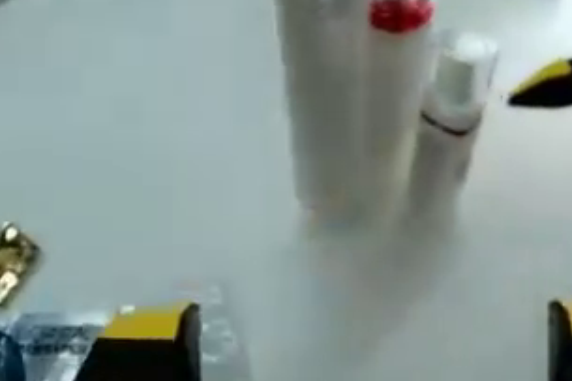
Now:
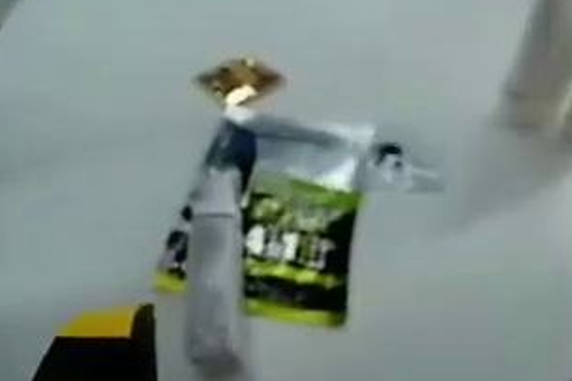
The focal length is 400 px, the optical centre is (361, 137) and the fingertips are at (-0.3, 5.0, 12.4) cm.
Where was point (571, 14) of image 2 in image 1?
[355, 44]
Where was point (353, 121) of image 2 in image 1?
[126, 296]
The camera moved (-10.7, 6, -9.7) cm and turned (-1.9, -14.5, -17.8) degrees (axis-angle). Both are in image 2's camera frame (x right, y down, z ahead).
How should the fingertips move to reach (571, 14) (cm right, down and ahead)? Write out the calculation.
Same point in image 1: (355, 44)
Lens distortion: too large to triangulate
Depth: about 26.7 cm
Right of the camera: about 16.1 cm
Down from the camera: about -9.5 cm
Offset = (right, down, depth) - fingertips = (16.1, -9.5, 26.7) - (-0.3, 5.0, 12.4) = (16.4, -14.5, 14.3) cm
Between the fingers? no
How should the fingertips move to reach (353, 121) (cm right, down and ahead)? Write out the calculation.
Same point in image 1: (126, 296)
Lens distortion: too large to triangulate
Depth: about 32.3 cm
Right of the camera = (x - centre x) * depth / focal length = (353 - 361) * 32.3 / 400 = -0.6 cm
Down from the camera = (y - centre y) * depth / focal length = (121 - 137) * 32.3 / 400 = -1.3 cm
Offset = (right, down, depth) - fingertips = (-0.6, -1.3, 32.3) - (-0.3, 5.0, 12.4) = (-0.3, -6.3, 19.9) cm
Between the fingers? no
